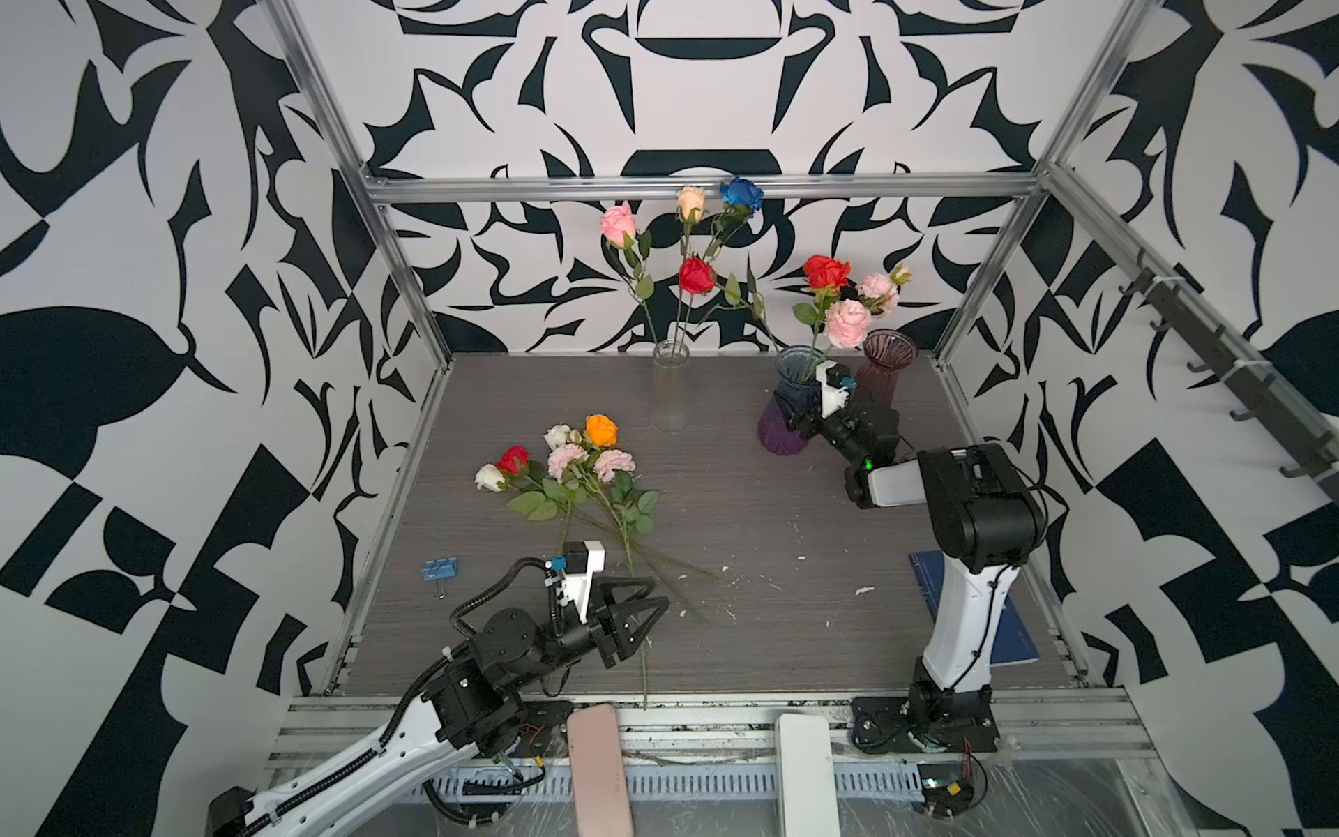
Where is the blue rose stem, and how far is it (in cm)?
(740, 196), 86.6 cm
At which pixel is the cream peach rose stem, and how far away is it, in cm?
(690, 200), 87.2 cm
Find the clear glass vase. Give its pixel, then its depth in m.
(670, 386), 1.039 m
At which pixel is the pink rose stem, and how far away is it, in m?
(617, 225), 0.794 m
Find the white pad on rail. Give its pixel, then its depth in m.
(807, 808), 0.652 m
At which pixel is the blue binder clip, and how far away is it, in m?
(436, 570), 0.875 m
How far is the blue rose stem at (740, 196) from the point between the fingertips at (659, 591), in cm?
62.7
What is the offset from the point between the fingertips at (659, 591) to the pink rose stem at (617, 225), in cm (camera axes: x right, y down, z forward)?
-6.5, -51.7, 9.5
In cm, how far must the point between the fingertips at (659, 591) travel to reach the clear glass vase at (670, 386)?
44.5
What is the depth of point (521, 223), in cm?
103.4
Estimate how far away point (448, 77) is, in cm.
83.6
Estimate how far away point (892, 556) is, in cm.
92.4
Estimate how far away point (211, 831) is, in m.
0.51
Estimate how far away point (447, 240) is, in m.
1.05
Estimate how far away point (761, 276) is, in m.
1.14
